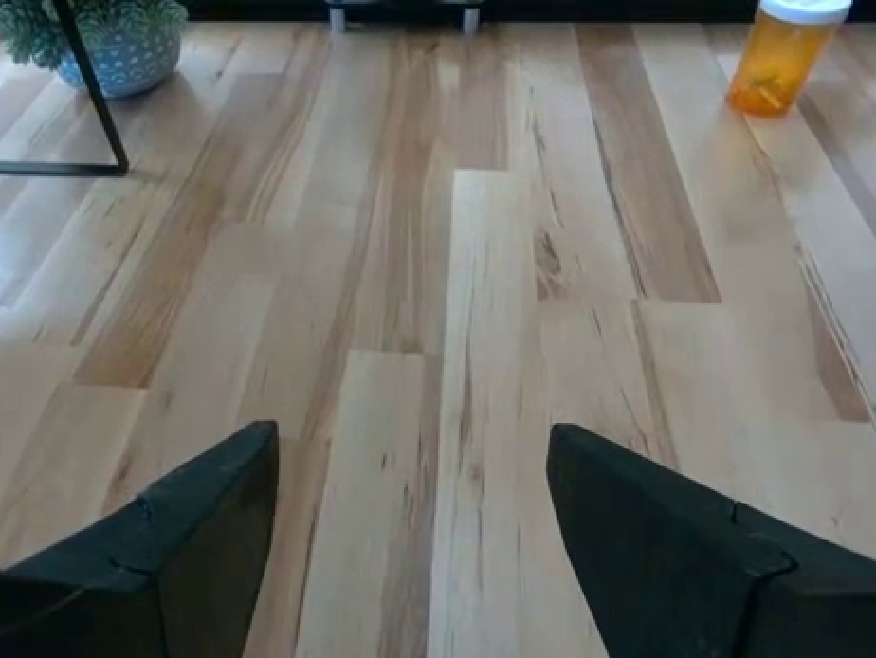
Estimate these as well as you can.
Is the orange bottle seen at (768, 55) less than 90 cm away from the gripper tips or not? Write 1 for yes and 0 for no. -> 1
